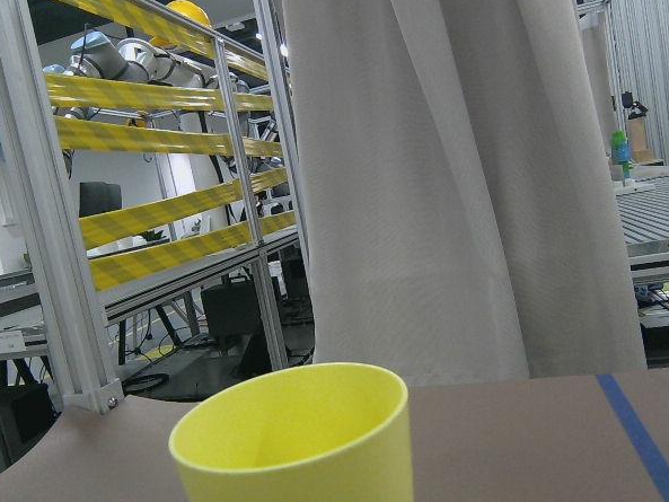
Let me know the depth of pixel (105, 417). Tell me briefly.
Around 0.517 m.
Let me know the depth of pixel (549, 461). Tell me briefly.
Around 0.313 m.
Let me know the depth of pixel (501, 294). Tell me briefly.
Around 0.591 m.
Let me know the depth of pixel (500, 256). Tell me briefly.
Around 0.590 m.
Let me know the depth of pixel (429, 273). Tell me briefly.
Around 0.623 m.
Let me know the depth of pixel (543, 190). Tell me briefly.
Around 0.583 m.
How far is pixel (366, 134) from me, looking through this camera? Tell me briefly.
Its depth is about 0.624 m.
